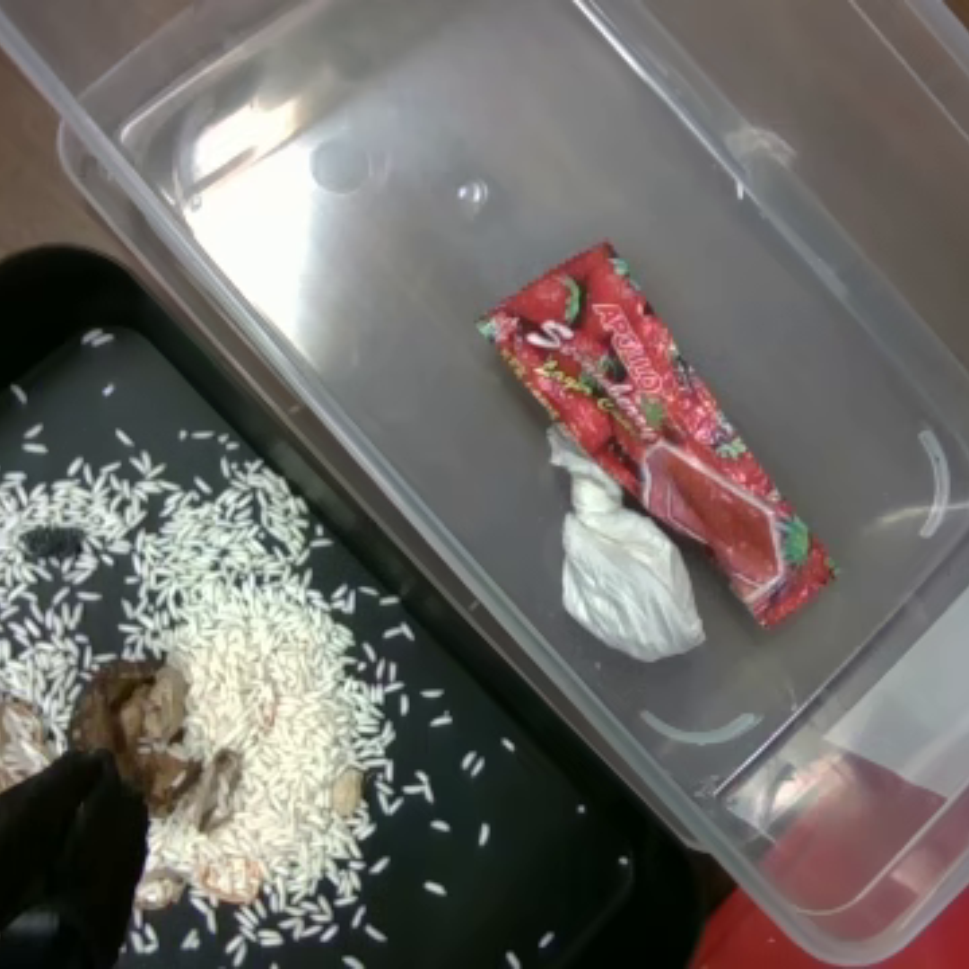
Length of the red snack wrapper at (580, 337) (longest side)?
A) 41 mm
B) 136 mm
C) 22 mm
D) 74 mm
B) 136 mm
